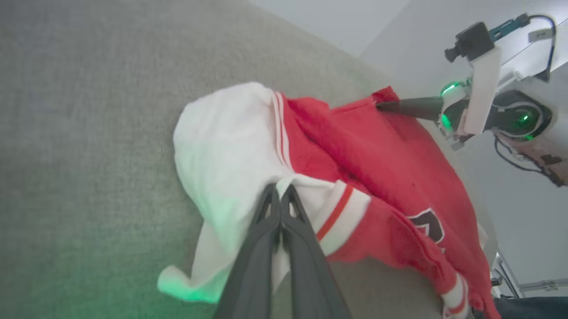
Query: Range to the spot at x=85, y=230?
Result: 3.4 in
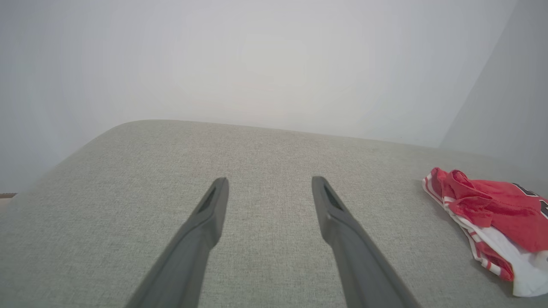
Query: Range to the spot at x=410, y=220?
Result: 11.1 in
